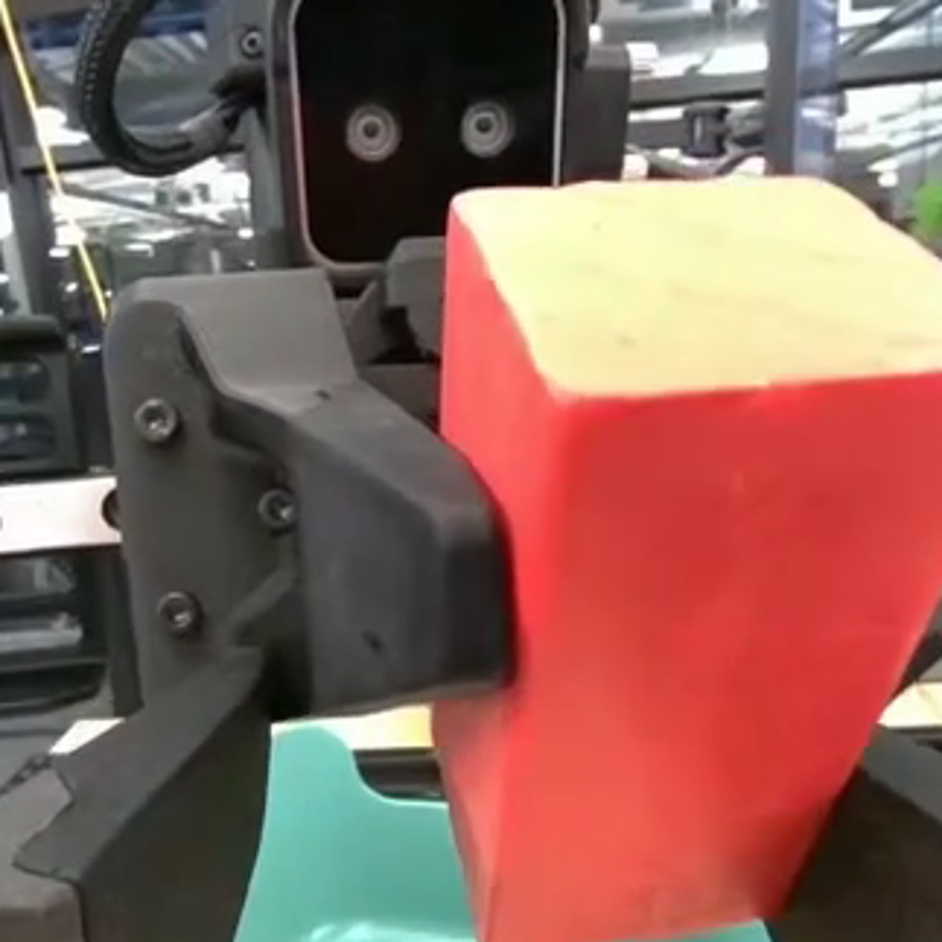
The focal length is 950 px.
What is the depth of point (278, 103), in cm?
14.6
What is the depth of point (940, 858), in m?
0.066
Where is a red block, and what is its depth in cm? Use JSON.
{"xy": [742, 392], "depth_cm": 5.1}
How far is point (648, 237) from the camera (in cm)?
6.3
